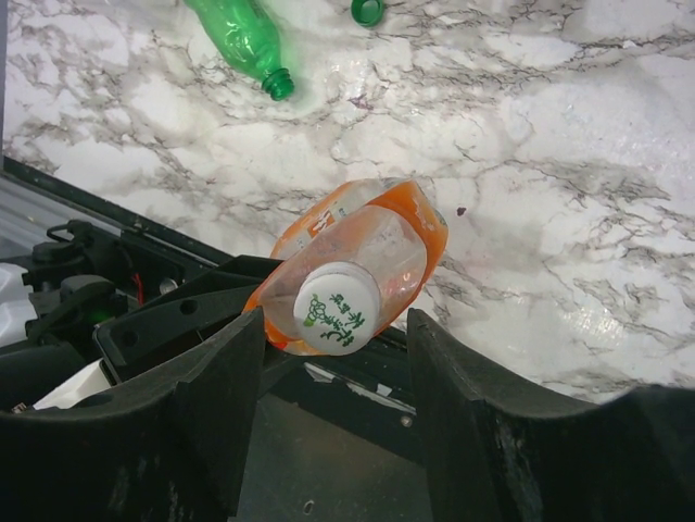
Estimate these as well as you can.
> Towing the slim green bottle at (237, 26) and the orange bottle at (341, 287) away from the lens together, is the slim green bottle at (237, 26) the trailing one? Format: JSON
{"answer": "no"}
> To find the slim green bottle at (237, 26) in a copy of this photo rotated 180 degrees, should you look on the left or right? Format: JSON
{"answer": "right"}
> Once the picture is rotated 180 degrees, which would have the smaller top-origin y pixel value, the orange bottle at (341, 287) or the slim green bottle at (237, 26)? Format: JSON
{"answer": "the orange bottle"}
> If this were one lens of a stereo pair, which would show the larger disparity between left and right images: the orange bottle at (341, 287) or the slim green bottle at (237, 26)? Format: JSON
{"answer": "the orange bottle"}
